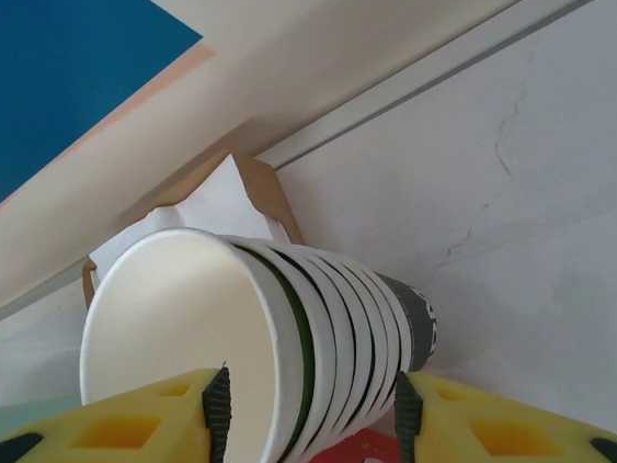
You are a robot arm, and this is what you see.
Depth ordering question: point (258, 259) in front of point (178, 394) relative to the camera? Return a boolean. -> False
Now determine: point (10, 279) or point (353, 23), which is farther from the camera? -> Point (10, 279)
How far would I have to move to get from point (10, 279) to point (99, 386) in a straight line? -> 49.4 centimetres
